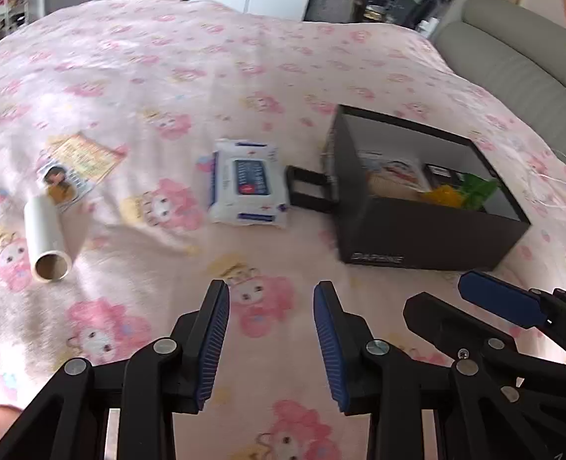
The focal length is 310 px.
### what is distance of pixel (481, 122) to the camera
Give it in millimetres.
696

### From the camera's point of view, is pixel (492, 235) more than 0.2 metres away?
Yes.

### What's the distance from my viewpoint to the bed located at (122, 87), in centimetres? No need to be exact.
49

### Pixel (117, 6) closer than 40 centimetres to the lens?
No.

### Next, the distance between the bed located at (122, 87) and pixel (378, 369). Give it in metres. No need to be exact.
0.63

